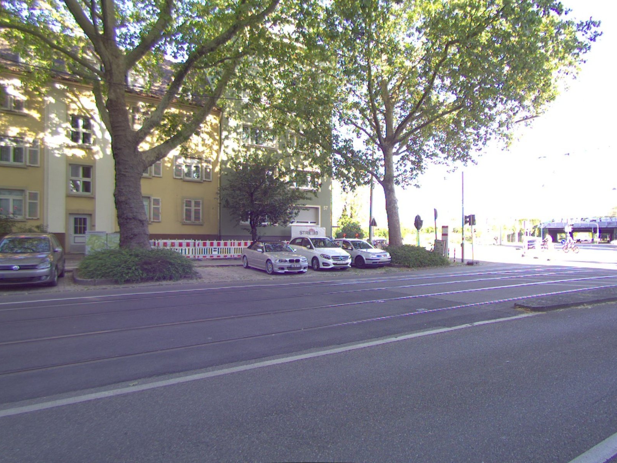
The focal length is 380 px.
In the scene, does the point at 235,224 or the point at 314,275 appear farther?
the point at 235,224

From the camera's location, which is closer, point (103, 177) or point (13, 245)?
point (13, 245)

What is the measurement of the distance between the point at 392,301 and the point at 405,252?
12408 mm

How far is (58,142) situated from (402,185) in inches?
859

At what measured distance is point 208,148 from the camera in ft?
91.3

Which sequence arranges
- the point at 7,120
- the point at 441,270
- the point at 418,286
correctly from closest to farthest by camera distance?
the point at 418,286 → the point at 441,270 → the point at 7,120

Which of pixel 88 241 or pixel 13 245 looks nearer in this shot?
pixel 13 245

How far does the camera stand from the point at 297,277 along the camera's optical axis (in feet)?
44.1

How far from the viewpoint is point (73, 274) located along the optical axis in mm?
12464

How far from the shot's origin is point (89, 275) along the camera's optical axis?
12.4 m

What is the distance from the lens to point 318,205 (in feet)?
106

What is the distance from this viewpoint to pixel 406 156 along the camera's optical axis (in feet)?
81.5

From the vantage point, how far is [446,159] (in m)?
26.1

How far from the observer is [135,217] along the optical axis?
14.2 metres

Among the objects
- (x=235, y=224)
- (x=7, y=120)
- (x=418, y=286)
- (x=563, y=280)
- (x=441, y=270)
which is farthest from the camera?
(x=235, y=224)

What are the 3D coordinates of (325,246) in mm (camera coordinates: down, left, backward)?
(676, -823, -17962)

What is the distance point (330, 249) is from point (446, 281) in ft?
22.0

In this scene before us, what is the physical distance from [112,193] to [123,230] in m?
1.39

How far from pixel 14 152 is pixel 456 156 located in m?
27.8

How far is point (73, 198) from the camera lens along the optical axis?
2321 cm

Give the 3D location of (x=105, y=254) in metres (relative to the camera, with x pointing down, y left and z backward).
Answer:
(0.77, 7.09, -13.36)

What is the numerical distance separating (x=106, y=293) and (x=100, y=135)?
18517 millimetres

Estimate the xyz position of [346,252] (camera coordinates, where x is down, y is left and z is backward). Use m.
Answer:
(0.94, -1.82, -18.11)
